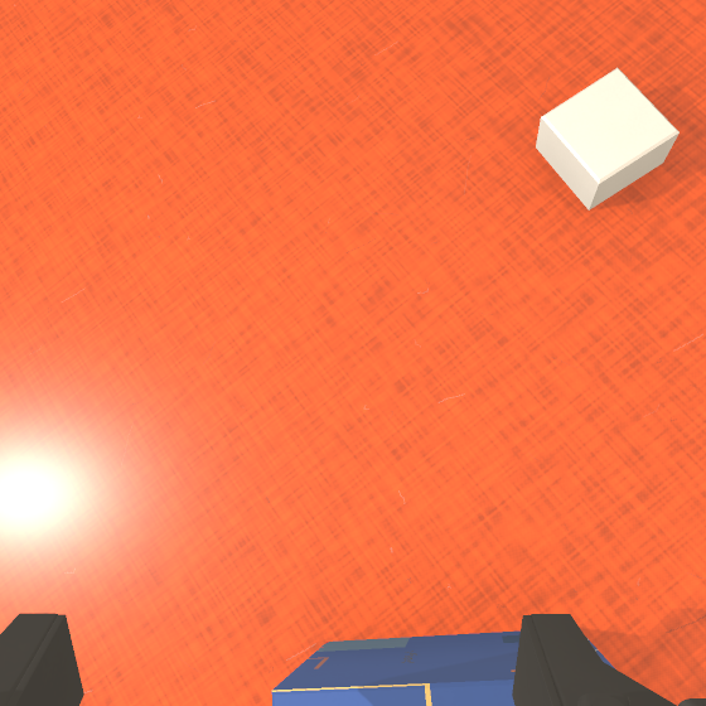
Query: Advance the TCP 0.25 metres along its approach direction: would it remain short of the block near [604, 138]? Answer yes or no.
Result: no
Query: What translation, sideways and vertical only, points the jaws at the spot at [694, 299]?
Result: Correction is 0.120 metres to the right and 0.027 metres up.
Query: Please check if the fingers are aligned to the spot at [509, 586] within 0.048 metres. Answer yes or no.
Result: no
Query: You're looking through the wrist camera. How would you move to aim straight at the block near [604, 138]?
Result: Approximately 0.091 metres to the right and 0.076 metres up.
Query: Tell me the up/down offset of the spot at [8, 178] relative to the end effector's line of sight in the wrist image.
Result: Shift 0.056 metres up to line up.
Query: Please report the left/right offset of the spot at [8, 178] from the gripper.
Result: Looks like 0.138 metres to the left.
